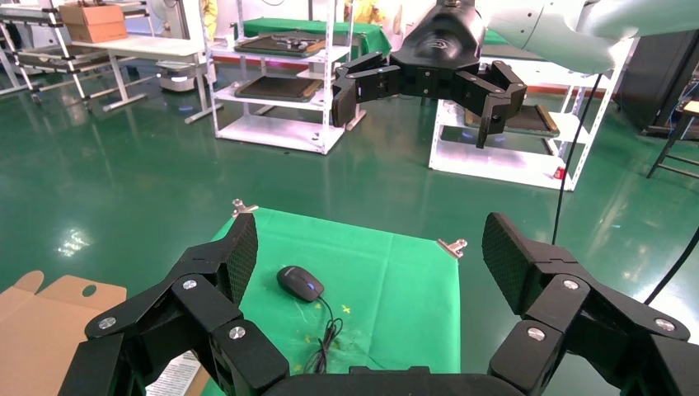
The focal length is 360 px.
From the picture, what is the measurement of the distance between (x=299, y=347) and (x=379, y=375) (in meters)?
0.63

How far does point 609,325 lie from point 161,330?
0.400 ft

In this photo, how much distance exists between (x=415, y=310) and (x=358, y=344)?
0.14 metres

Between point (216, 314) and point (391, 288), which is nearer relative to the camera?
point (216, 314)

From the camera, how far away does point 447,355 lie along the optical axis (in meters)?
0.65

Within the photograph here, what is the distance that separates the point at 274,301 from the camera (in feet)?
2.40

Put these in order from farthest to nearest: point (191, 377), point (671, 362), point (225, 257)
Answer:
point (191, 377), point (225, 257), point (671, 362)

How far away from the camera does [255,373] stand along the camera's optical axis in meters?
0.07

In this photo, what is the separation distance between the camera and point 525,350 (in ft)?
0.26

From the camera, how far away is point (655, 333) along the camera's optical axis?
88mm

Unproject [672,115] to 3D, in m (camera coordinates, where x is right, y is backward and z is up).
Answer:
(2.683, -2.965, 0.728)

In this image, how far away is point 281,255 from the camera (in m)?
0.85

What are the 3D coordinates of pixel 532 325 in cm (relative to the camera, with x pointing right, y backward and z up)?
(4.5, -8.8, -3.0)

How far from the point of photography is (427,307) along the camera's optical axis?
2.429ft

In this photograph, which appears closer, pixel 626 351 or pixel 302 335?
pixel 626 351

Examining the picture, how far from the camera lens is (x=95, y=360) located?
3.10 inches

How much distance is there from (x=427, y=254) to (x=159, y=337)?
816 millimetres

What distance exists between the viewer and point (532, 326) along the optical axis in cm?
8.7

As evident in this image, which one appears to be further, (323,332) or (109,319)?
(323,332)

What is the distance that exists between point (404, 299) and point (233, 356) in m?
0.71

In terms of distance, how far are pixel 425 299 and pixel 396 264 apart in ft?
0.37

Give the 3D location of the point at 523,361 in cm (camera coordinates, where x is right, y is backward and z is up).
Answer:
(3.8, -7.7, -3.5)

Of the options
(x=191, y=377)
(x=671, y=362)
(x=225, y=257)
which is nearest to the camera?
(x=671, y=362)
